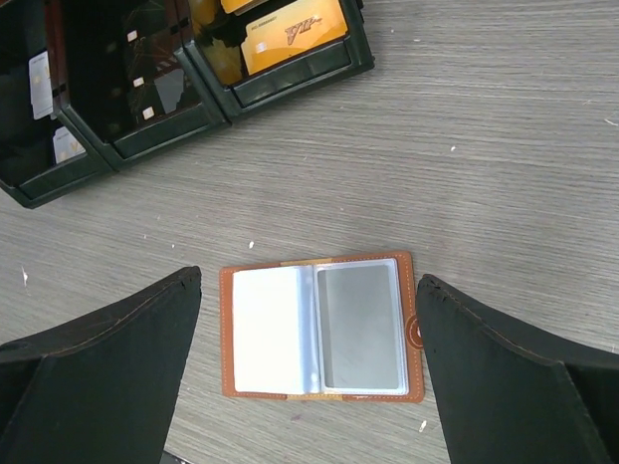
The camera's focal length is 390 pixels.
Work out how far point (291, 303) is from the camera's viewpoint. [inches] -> 11.7 inches
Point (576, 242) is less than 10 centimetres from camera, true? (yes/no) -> No
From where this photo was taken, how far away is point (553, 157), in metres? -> 0.253 metres
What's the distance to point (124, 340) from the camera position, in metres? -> 0.091 metres
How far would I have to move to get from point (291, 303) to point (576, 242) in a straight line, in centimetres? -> 19.7 centimetres
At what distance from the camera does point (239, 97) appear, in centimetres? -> 29.7 centimetres
